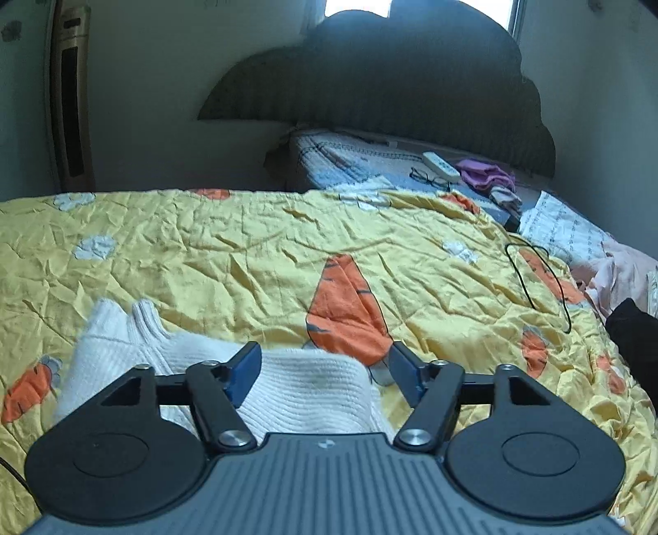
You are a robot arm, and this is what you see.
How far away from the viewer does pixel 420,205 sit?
63.7 cm
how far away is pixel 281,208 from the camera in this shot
53.0 cm
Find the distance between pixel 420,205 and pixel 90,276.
62.3 cm
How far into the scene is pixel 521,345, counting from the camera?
33.8 cm
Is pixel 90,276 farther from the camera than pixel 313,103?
no
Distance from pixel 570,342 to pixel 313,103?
123.6 cm
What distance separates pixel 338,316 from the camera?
33.9 cm
